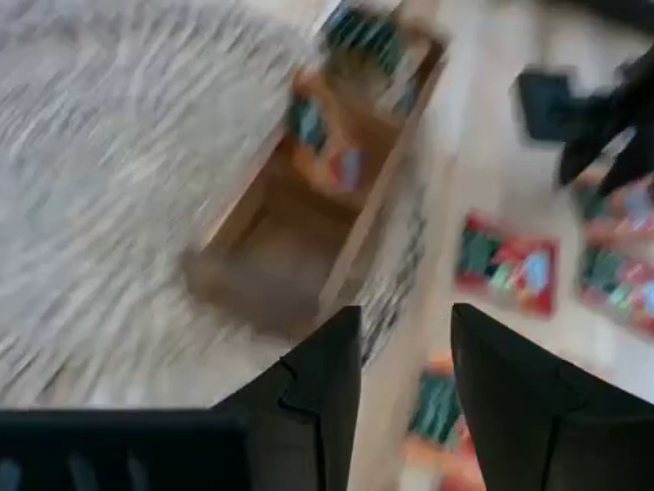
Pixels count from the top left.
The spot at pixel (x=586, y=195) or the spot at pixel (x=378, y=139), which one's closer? the spot at pixel (x=378, y=139)
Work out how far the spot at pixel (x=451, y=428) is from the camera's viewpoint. approx. 25 cm
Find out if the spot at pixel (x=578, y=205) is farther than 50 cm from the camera no
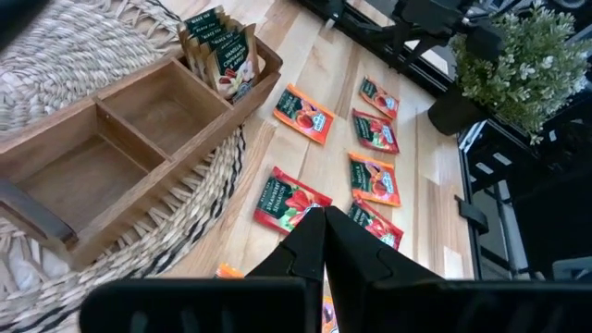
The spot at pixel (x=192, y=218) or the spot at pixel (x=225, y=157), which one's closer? the spot at pixel (x=192, y=218)
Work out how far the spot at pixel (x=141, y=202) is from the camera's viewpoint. approx. 21 cm
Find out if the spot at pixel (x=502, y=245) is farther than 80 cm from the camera yes
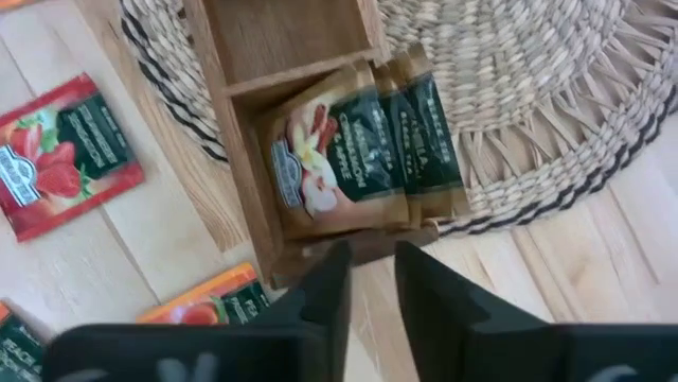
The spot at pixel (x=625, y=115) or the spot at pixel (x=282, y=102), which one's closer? the spot at pixel (x=282, y=102)
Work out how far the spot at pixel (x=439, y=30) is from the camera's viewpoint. approx. 20 cm
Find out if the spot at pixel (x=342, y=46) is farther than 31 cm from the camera no
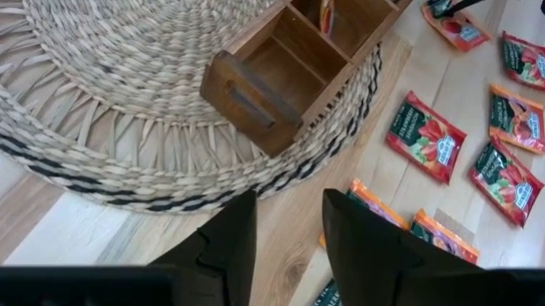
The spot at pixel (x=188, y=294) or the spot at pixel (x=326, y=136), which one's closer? the spot at pixel (x=188, y=294)
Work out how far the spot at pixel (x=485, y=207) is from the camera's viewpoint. approx. 32 cm
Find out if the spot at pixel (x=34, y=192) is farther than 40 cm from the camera no
